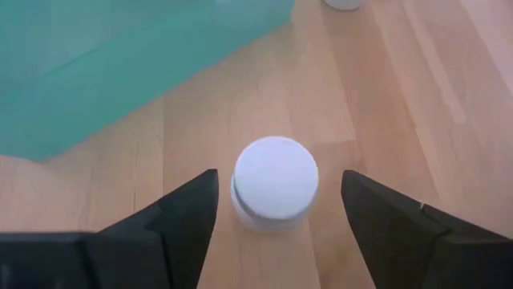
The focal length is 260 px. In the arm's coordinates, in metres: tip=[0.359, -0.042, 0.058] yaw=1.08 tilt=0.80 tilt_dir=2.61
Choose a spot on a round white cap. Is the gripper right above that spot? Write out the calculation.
Round white cap: at (276, 172)
Spot straight below the gripper: (280, 189)
Error right in the image ≈ -0.001 m
Error up in the image ≈ 0.005 m
Image right, in the arm's axes = (cos(yaw), sin(yaw)) = (cos(1.08), sin(1.08)) = (0.471, 0.882)
Image up, in the arm's axes = (-sin(yaw), cos(yaw)) = (-0.882, 0.471)
Move = error right * image right + error up * image up = -0.001 * (0.471, 0.882) + 0.005 * (-0.882, 0.471) = (-0.005, 0.001) m
New position = tip + move = (0.359, -0.042) + (-0.005, 0.001) = (0.354, -0.041) m
Distance to move = sqrt((-0.005)^2 + 0.001^2) = 0.005 m
Lined up (within 0.02 m)? 0.005 < 0.02, so yes
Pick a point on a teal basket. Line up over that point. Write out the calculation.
Teal basket: at (97, 54)
Spot straight below the gripper: (280, 189)
Error right in the image ≈ -0.092 m
Error up in the image ≈ 0.068 m
Image right, in the arm's axes = (cos(yaw), sin(yaw)) = (cos(1.08), sin(1.08)) = (0.471, 0.882)
Image up, in the arm's axes = (-sin(yaw), cos(yaw)) = (-0.882, 0.471)
Move = error right * image right + error up * image up = -0.092 * (0.471, 0.882) + 0.068 * (-0.882, 0.471) = (-0.103, -0.049) m
New position = tip + move = (0.359, -0.042) + (-0.103, -0.049) = (0.256, -0.091) m
Distance to move = sqrt((-0.103)^2 + (-0.049)^2) = 0.114 m
Lined up to begin with (within 0.02 m)? 0.114 >= 0.02, so no
